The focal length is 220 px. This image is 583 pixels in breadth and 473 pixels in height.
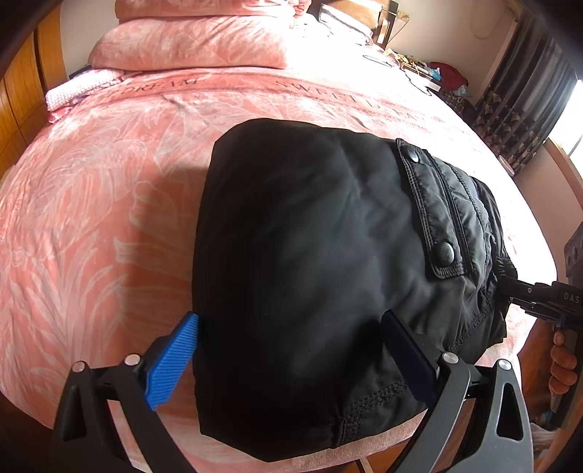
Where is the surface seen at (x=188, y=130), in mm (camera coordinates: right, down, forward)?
(-148, -169, 267)

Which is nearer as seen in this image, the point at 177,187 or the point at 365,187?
the point at 365,187

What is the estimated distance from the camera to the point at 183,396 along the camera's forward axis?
0.128m

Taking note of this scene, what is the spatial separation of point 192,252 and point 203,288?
0.075m

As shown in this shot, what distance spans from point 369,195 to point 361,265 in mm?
50

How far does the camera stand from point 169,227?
193 mm

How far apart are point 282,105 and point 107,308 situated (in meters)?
0.387

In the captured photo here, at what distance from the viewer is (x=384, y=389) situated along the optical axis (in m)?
0.090

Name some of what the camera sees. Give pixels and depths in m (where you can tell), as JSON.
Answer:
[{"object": "pink bed", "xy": [109, 218], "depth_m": 0.183}, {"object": "pink knit cloth", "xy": [80, 89]}]

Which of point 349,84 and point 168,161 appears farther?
point 349,84

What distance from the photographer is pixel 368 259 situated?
0.392 ft

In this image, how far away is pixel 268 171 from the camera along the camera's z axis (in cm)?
13.3

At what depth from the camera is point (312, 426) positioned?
3.11 inches

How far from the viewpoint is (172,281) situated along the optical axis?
17.1 centimetres

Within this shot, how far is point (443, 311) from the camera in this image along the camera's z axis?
11.6 centimetres

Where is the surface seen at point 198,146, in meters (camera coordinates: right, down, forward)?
(-0.120, -0.129, 0.251)

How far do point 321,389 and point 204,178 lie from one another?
0.228m
